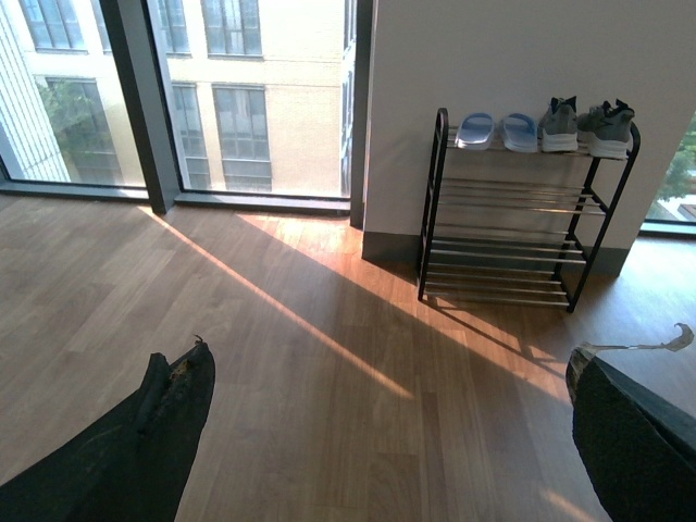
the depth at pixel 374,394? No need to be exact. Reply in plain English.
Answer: Pixel 374,394 lies at roughly 100 centimetres from the camera.
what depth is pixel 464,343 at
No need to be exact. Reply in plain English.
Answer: From the lens, pixel 464,343 is about 114 centimetres away.
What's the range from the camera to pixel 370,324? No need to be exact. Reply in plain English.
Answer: The z-distance from the camera to pixel 370,324 is 120 centimetres.
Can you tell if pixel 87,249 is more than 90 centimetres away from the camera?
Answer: yes
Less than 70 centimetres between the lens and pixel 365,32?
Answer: no
